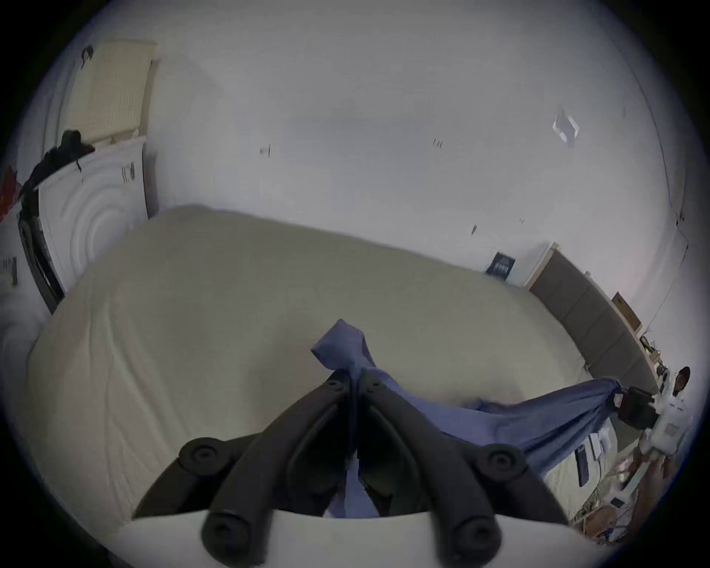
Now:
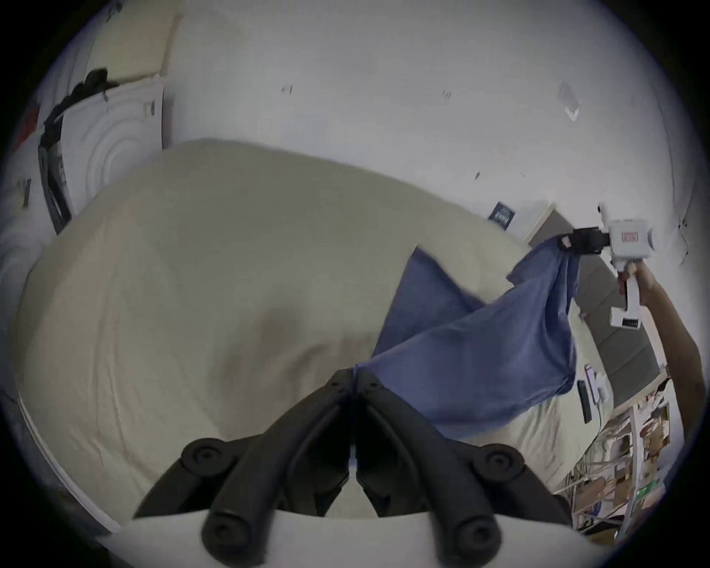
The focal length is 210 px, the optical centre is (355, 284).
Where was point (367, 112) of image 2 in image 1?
[352, 174]
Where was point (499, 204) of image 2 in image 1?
[498, 254]
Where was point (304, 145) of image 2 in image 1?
[288, 213]
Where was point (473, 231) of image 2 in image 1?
[470, 297]
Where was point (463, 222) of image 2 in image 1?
[459, 287]
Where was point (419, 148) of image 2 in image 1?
[410, 209]
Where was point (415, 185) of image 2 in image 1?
[408, 248]
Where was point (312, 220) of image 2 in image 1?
[286, 333]
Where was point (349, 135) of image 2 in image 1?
[334, 200]
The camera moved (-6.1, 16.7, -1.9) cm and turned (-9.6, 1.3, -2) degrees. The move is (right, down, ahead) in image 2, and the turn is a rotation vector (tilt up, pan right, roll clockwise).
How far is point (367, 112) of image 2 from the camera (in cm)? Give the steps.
Match in image 1: (352, 174)
Lens distortion: too large to triangulate
Depth by eye: about 68.1 cm
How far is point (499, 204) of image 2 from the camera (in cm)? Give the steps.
Match in image 1: (498, 254)
Lens distortion: too large to triangulate
Depth by eye: about 96.5 cm
